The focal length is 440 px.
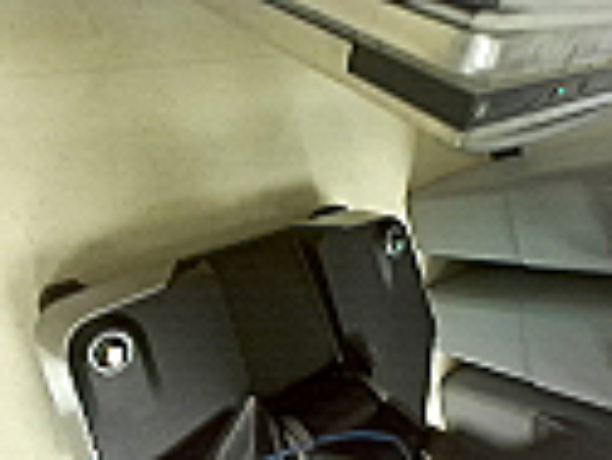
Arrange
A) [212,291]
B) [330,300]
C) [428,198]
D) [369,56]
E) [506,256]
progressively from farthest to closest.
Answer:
[428,198], [506,256], [330,300], [212,291], [369,56]

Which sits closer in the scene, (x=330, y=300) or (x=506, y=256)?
(x=330, y=300)

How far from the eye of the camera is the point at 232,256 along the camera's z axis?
2.419ft

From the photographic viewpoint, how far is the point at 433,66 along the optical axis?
0.374 m

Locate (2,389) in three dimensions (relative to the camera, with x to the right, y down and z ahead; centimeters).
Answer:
(-50.9, 26.7, 75.2)

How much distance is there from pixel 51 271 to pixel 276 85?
0.617 meters

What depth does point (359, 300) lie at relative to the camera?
80.7 cm

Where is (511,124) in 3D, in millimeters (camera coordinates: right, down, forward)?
(186, -95, 398)

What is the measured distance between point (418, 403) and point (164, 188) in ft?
2.167

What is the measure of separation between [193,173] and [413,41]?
2.107 ft

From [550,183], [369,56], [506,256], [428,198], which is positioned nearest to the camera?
[369,56]

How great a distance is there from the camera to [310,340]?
0.775m

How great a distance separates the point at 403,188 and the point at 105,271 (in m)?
0.812

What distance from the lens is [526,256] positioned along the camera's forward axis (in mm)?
1001

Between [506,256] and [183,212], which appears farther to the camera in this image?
[506,256]

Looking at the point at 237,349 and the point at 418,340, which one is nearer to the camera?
the point at 237,349

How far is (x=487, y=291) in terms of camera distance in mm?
1163

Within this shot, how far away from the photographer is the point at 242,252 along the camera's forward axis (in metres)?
0.753

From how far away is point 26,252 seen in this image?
2.528 ft

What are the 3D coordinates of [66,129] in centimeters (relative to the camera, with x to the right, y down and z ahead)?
(-43.2, -18.1, 80.7)

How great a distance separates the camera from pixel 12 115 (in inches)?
30.17

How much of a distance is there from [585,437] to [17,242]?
84.5 cm
